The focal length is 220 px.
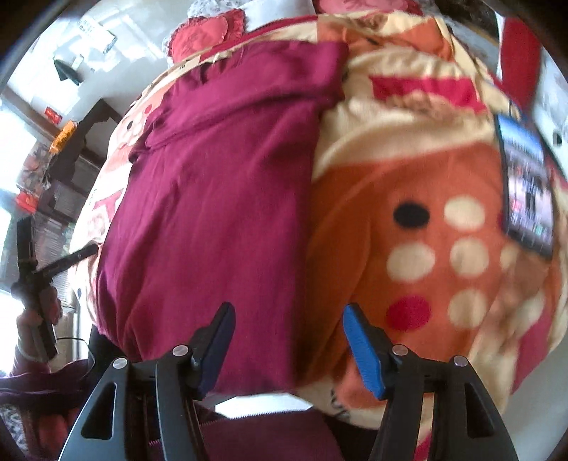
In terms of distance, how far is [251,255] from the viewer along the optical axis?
0.162m

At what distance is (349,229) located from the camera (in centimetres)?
15.8

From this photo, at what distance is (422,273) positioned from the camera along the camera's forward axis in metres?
0.137

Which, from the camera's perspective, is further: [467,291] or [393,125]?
[393,125]

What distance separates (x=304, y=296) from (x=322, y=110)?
0.624 ft

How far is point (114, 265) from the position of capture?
248 millimetres

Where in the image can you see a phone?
(526, 187)

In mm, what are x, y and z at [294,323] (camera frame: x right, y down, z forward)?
(6, 48, 136)

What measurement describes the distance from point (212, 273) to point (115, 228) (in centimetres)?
25.6

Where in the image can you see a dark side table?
(88, 128)

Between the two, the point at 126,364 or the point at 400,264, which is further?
the point at 400,264

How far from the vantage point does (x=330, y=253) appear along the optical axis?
155 mm

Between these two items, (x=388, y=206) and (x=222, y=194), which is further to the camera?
(x=222, y=194)

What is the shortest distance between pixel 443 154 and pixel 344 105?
116mm

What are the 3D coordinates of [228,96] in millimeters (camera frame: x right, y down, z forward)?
(-83, -224, 255)

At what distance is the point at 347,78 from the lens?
0.197 metres

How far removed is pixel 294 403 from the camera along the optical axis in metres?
0.140

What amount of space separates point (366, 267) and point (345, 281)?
0.021m

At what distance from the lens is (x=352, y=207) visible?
0.159 m
